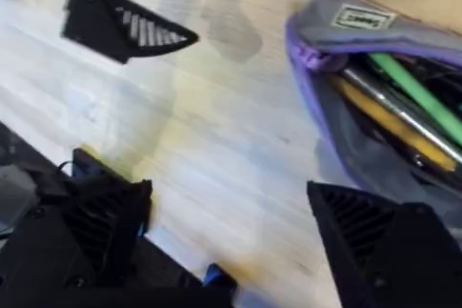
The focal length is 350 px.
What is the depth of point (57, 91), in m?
0.630
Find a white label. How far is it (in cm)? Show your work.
Pixel: (353, 16)
Edges: (337, 14), (391, 22)
Apparent span = √((391 - 337)² + (22 - 14)²) = 55 px
True span ≈ 3.9 cm
Depth = focal length × true span / apparent span = 350 × 3.9 / 55 = 24.8 cm
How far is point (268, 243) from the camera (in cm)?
40.5
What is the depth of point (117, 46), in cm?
27.0
